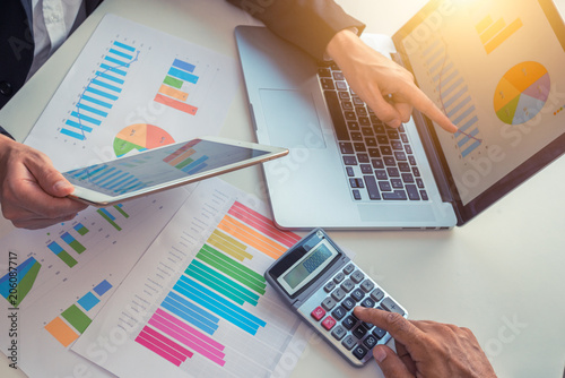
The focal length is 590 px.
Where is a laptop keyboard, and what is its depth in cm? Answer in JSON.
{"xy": [370, 145], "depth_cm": 69.5}
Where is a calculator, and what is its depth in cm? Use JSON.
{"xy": [331, 294], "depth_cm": 58.8}
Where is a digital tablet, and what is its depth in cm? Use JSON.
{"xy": [165, 169], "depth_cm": 56.4}
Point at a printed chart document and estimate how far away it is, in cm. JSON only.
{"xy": [133, 96], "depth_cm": 66.5}
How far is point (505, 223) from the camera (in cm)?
69.5
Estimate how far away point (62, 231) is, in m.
0.58
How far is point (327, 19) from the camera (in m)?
0.74
